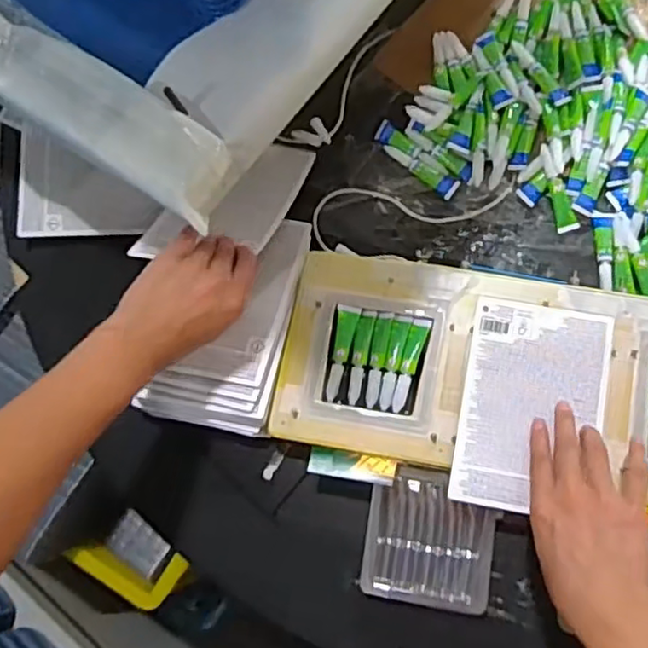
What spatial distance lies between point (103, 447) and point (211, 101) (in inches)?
12.88

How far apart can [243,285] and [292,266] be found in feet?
0.30

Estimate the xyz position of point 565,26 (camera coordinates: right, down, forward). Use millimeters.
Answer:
(236, -288, 602)

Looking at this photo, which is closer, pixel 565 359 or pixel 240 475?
pixel 565 359

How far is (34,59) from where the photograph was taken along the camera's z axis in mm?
524

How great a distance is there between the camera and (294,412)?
560mm

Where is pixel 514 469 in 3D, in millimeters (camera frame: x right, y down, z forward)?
(153, 115, 511)

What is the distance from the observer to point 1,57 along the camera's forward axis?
0.54 m

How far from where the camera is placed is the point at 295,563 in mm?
588

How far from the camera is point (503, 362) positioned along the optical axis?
0.54 metres

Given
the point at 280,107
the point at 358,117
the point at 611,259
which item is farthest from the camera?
the point at 358,117

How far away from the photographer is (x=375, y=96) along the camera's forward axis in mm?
645

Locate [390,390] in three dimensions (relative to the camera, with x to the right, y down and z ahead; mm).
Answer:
(58, 56, 556)

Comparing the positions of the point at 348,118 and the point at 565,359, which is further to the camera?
the point at 348,118

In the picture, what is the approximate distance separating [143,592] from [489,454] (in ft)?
1.50

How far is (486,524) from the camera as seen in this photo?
0.53 metres

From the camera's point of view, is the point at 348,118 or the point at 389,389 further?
the point at 348,118

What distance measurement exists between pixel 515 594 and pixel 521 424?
14.0cm

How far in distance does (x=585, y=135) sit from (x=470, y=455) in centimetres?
31.4

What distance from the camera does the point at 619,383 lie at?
1.710ft

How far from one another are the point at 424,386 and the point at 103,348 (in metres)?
0.25

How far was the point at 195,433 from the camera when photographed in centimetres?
60.2

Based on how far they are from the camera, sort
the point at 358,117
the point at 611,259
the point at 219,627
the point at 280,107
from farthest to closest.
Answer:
1. the point at 219,627
2. the point at 358,117
3. the point at 611,259
4. the point at 280,107
